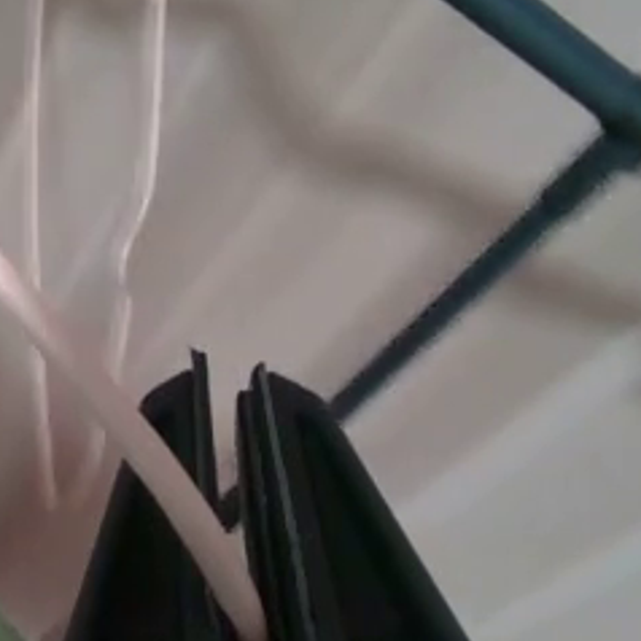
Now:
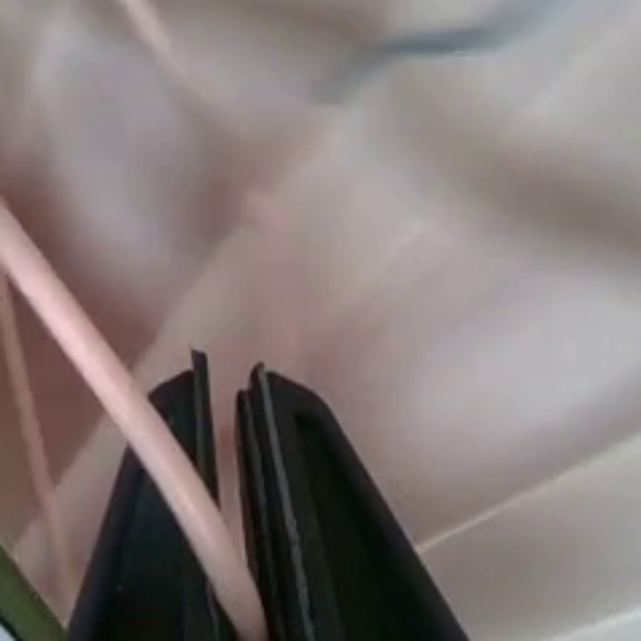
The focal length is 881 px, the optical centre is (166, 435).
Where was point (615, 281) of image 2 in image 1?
[371, 182]
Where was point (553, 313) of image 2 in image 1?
[338, 210]
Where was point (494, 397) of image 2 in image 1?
[309, 287]
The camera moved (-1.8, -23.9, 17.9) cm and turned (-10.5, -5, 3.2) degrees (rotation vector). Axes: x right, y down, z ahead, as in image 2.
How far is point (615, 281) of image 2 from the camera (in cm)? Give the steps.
Same point in image 1: (371, 182)
Lens distortion: small
Corrected for the turn = (371, 182) rotated by (10.5, 5, -3.2) degrees = (452, -29)
Disparity in y = -29 - 281 = -310 px
Pixels from centre = -29 - 435 = -464 px
Depth = (focal length · move down - pixels from centre · move ahead) / disparity = (881 · (-23.9) - (-464) · 17.9) / (-310) = (-21055.9 - (-8305.6)) / (-310) = -12750.3 / (-310) = 41.1 cm
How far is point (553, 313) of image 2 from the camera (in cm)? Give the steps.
Same point in image 1: (338, 210)
Lens distortion: small
Corrected for the turn = (338, 210) rotated by (10.5, 5, -3.2) degrees = (416, 8)
Disparity in y = 8 - 313 = -305 px
Pixels from centre = 8 - 435 = -427 px
Depth = (focal length · move down - pixels from centre · move ahead) / disparity = (881 · (-23.9) - (-427) · 17.9) / (-305) = (-21055.9 - (-7643.3)) / (-305) = -13412.6 / (-305) = 44.0 cm
